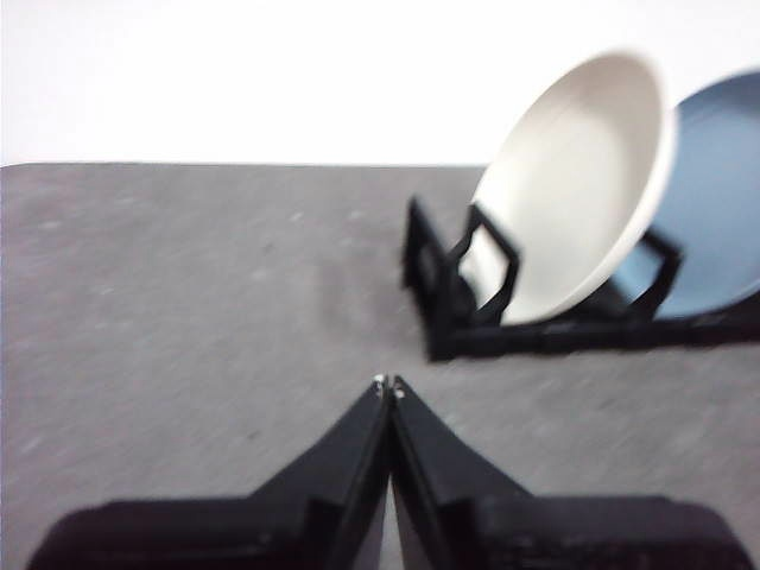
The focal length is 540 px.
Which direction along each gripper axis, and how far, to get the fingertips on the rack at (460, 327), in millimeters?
50 mm right, 90 mm down and 233 mm forward
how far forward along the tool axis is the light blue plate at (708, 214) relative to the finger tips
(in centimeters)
29.6 cm
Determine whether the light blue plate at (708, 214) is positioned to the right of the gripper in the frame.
yep
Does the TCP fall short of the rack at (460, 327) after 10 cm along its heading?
yep
